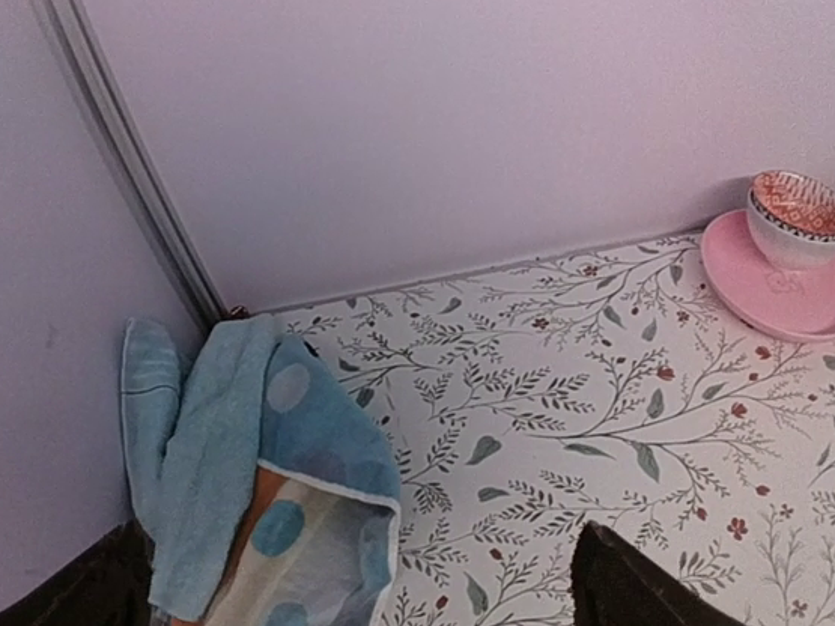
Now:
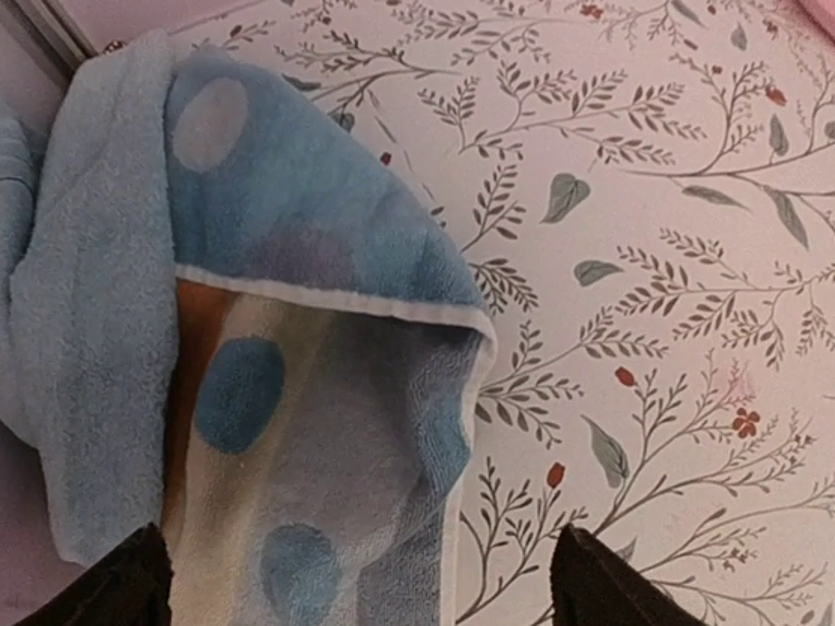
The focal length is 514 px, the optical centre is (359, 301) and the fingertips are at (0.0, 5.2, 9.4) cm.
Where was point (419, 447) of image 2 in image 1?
[361, 567]
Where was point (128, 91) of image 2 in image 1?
[246, 356]
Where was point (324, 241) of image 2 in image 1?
[332, 458]
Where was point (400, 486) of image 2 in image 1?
[349, 588]
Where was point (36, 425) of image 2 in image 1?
[159, 522]
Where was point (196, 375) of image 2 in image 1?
[257, 514]
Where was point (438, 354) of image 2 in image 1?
[375, 520]
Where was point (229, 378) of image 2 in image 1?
[274, 518]
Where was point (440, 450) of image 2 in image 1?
[372, 570]
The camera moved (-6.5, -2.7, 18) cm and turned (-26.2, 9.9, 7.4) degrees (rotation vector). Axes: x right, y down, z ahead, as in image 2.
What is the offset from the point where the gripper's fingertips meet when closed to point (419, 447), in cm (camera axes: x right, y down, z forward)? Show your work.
Match in image 1: (361, 567)
Lens distortion: too large to triangulate
Depth ~ 17.9 cm
Right of the camera ~ 2.1 cm
Down from the camera ~ 5.3 cm
From the fingertips = (right, down, depth) - fingertips = (2.1, 5.3, 17.9) - (0.0, 5.2, 9.4) = (2.1, 0.1, 8.5) cm
If I closed now, would that point be between the fingertips? no
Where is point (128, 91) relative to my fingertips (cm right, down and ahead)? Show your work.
Match in image 1: (246, 356)
Lens distortion: too large to triangulate
Depth ~ 23.5 cm
Right of the camera ~ -12.1 cm
Down from the camera ~ -11.0 cm
From the fingertips = (right, down, depth) - fingertips = (-12.1, -11.0, 23.5) - (0.0, 5.2, 9.4) = (-12.1, -16.2, 14.1) cm
If I closed now, would that point be between the fingertips? no
